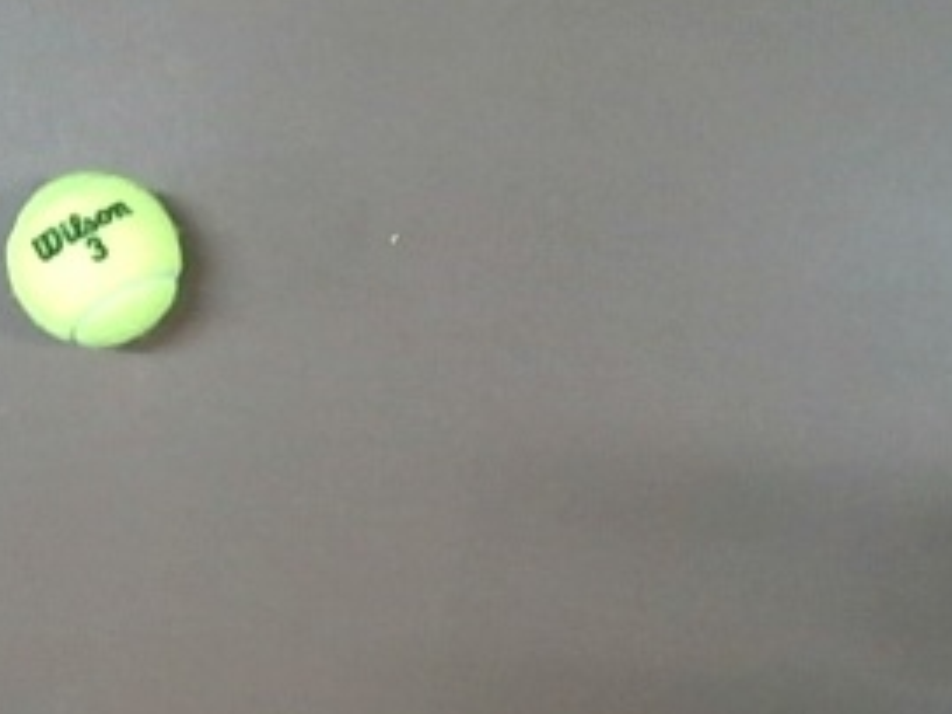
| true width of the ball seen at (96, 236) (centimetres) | 6.7 |
